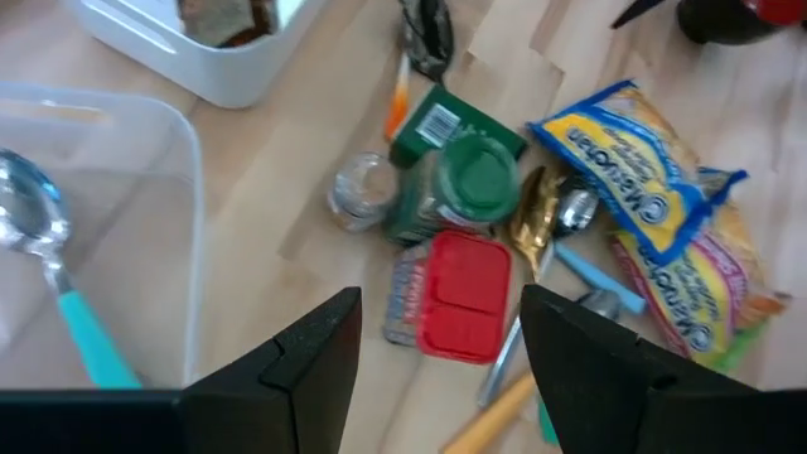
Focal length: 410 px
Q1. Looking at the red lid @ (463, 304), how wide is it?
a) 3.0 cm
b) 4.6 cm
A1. b

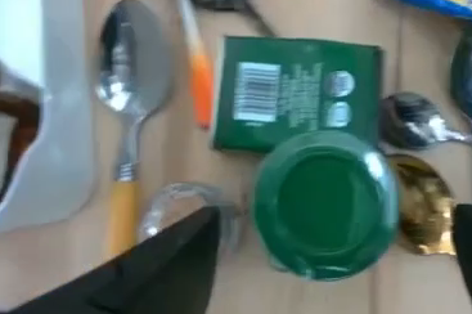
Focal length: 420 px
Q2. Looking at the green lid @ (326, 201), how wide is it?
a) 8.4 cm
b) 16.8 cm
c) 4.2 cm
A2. c

